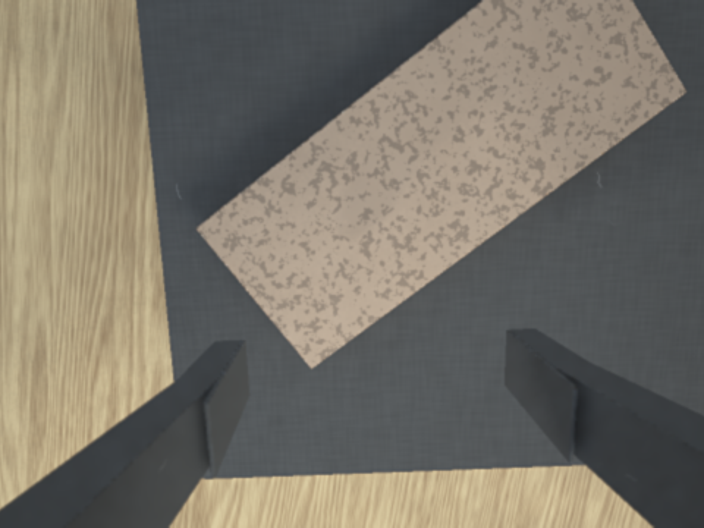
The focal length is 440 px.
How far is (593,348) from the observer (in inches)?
11.55

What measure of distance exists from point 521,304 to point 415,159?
0.121 m

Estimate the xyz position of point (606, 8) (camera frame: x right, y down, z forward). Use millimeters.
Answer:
(134, -135, 232)

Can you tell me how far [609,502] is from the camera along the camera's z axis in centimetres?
31.5

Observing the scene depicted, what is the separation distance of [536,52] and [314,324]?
192 millimetres

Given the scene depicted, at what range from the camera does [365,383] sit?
0.294 meters

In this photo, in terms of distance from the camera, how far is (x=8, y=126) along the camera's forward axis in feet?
0.867

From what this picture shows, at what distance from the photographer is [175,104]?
0.262m

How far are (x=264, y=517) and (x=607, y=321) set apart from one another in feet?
0.887

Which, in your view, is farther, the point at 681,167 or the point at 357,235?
the point at 681,167

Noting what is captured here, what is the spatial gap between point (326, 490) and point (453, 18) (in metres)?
0.317

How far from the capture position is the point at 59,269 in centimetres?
27.9

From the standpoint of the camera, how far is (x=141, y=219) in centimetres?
27.5

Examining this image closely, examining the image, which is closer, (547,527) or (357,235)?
(357,235)

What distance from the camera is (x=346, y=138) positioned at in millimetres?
240

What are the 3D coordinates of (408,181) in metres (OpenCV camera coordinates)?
(0.031, -0.046, 0.244)

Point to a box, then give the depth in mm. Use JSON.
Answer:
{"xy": [439, 162], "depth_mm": 243}
